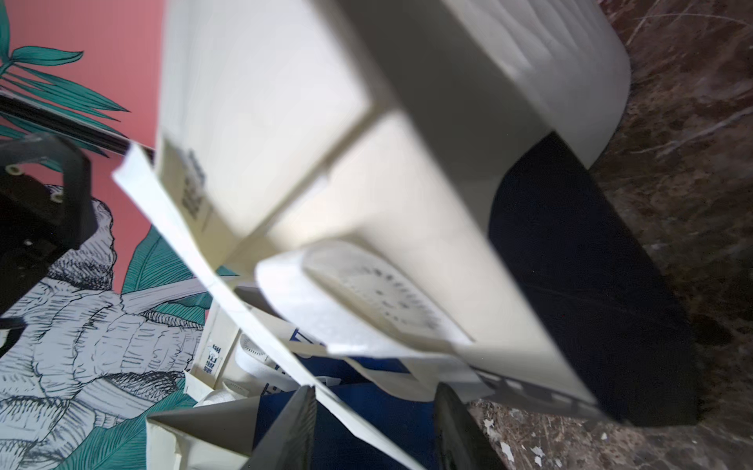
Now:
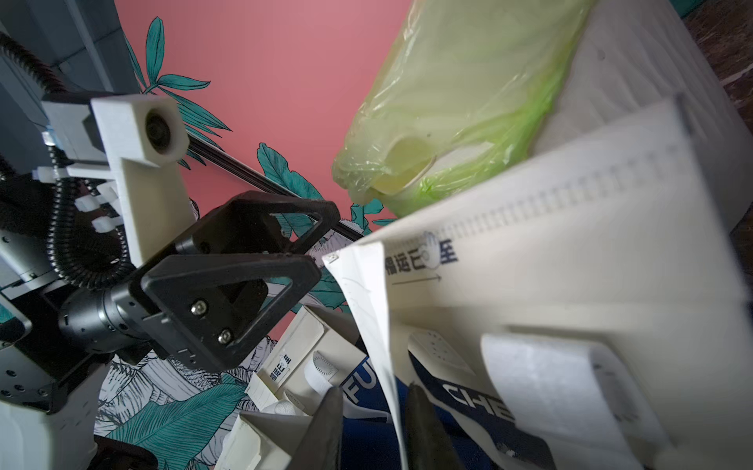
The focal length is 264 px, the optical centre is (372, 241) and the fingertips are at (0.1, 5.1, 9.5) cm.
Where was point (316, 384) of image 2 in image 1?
[249, 368]
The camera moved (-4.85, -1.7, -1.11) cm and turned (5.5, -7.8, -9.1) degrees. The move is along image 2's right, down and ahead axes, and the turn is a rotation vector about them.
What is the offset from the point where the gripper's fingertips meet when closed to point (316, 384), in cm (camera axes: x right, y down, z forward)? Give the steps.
Match in image 1: (249, 368)
Lens distortion: small
With the camera's turn undone = (249, 368) rotated by (-5.5, 7.8, 9.1) degrees = (266, 374)
Parallax in x = 266 - 316 = -50 px
Pixels from centre = 266 - 372 = -106 px
Depth = (focal length * move right - pixels from centre * move ahead) / parallax = (264 * (-4.85) - (-106) * (-1.11)) / (-50) = (-1280.4 - 117.66) / (-50) = -1398.06 / (-50) = 28.0 cm
Right of the camera: about -6.0 cm
Down from the camera: about 14.2 cm
From the fingertips = (right, down, depth) - fingertips = (-6.0, 14.2, 28.0) - (0.1, 5.1, 9.5) = (-6.1, 9.1, 18.5) cm
Would the fingertips close on that exact spot? no
